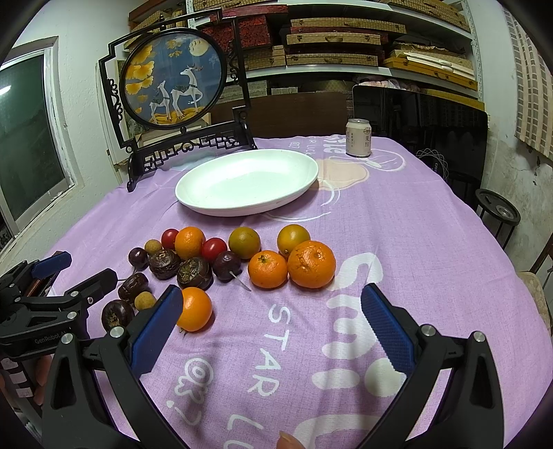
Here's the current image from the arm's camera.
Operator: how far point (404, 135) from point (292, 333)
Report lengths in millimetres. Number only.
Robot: 1220
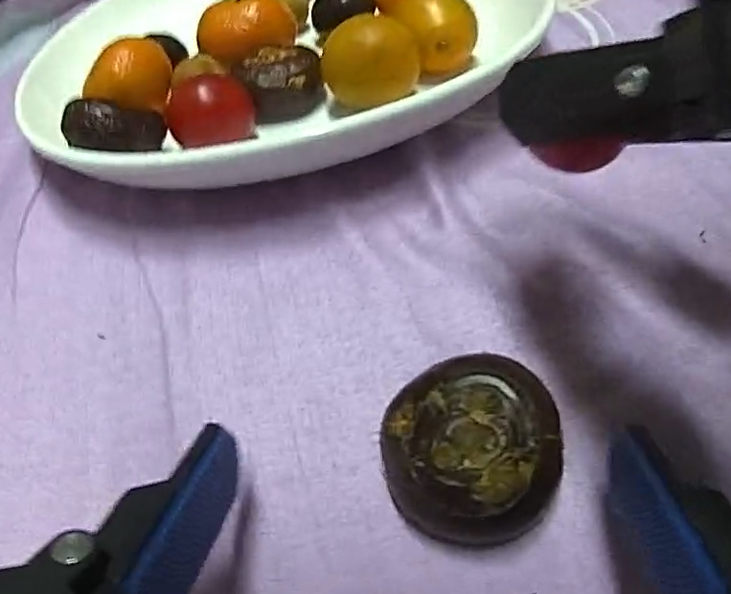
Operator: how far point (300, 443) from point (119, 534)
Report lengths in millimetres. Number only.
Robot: 65
